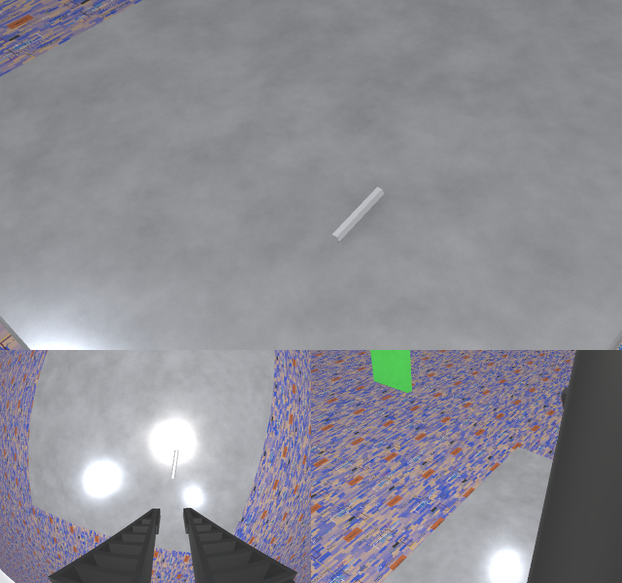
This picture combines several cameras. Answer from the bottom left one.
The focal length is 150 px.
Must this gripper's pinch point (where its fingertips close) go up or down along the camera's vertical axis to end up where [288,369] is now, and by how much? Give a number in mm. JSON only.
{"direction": "up", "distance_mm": 869}

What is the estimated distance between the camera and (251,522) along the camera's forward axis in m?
1.086

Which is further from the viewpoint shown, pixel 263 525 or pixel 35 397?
pixel 263 525

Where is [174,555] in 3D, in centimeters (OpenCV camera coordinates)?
(15.7, 80.2, 122.8)

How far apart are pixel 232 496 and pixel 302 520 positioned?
1.573 meters

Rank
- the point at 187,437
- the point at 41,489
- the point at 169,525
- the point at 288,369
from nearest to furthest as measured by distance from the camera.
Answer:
the point at 187,437 < the point at 169,525 < the point at 41,489 < the point at 288,369

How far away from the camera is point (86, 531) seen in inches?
50.39

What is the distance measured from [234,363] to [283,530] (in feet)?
5.297

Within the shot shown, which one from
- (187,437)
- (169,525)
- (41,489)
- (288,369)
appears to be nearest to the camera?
(187,437)

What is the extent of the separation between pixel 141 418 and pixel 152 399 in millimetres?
49

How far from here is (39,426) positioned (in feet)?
1.223

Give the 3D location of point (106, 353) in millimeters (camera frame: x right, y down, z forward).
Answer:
(-133, -289, 311)

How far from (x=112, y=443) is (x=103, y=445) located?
25mm

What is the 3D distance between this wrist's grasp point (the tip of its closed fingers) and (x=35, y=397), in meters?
0.525

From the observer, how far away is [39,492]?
422 millimetres

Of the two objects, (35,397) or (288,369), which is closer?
(35,397)

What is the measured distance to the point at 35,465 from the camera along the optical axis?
1.319 feet

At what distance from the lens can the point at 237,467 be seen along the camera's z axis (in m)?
0.336

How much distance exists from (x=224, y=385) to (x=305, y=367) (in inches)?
57.67

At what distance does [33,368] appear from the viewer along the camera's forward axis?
100.7cm

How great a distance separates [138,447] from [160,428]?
0.068m

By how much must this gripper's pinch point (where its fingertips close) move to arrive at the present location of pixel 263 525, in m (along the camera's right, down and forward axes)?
(0.953, 0.506, 0.959)

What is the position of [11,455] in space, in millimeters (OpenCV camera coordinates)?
(-1662, -119, 1235)

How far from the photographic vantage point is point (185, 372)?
11.99 inches

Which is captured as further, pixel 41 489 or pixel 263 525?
pixel 263 525

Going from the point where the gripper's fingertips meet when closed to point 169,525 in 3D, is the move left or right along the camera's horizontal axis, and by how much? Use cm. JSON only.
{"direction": "right", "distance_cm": 2.4}

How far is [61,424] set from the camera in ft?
1.190
